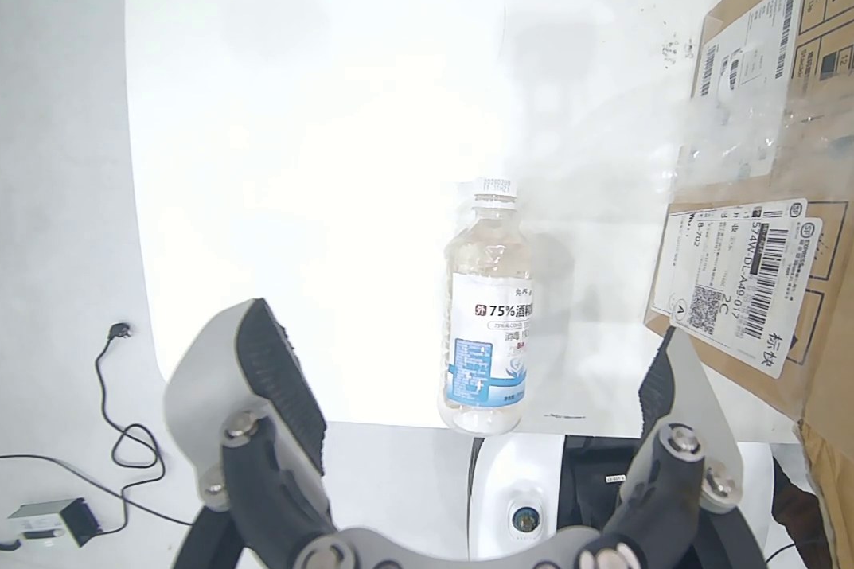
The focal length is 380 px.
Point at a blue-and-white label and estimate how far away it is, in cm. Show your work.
Position in the image: (489, 309)
Edges: (485, 407), (493, 277)
Size in the image = sqrt((493 - 485)^2 + (407 - 277)^2) = 130 px
Physical size ≈ 8.8 cm
Depth = focal length * physical size / size in the image = 380 * 8.8 / 130 = 25.7 cm
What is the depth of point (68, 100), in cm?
80.8
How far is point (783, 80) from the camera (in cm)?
17.8
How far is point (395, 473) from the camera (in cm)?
103.3
